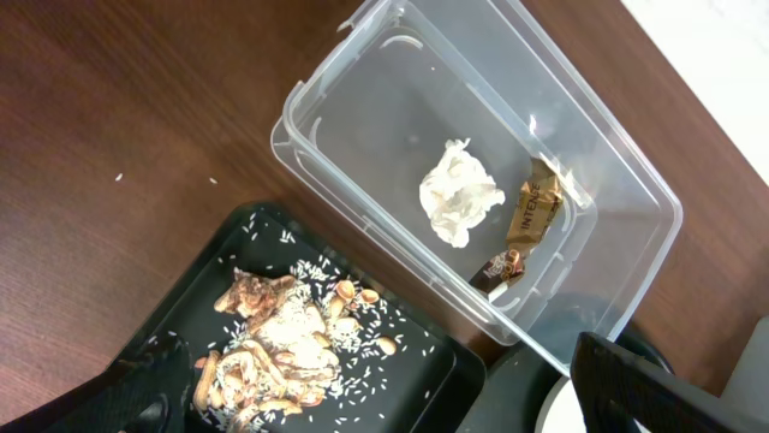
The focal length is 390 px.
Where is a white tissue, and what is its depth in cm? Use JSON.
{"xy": [460, 194], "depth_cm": 34.7}
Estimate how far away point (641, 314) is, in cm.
47.9
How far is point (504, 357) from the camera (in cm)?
40.7
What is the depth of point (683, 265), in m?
0.502
